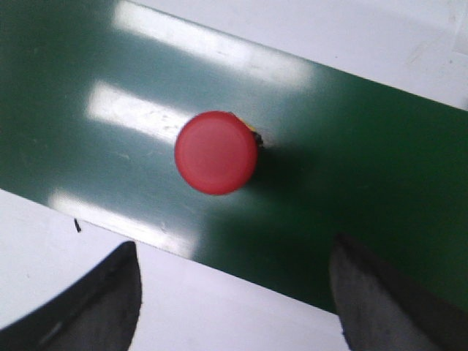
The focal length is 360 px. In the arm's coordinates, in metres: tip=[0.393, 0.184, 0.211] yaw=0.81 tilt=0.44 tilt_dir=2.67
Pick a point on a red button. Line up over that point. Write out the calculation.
Red button: at (215, 144)
Where the gripper would land: (260, 227)
Offset right in the picture ≈ -0.007 m
Offset up in the picture ≈ 0.041 m
Picture right, in the arm's axes = (cos(yaw), sin(yaw)) = (cos(0.81), sin(0.81)) = (0.689, 0.724)
Picture up, in the arm's axes = (-sin(yaw), cos(yaw)) = (-0.724, 0.689)
Move = offset right × picture right + offset up × picture up = -0.007 × (0.689, 0.724) + 0.041 × (-0.724, 0.689) = (-0.035, 0.023) m
Target = tip + move = (0.393, 0.184) + (-0.035, 0.023) = (0.358, 0.207) m
Distance to move = √((-0.035)² + 0.023²) = 0.042 m
Lined up before the move (within 0.02 m)? 0.042 ≥ 0.02, so no
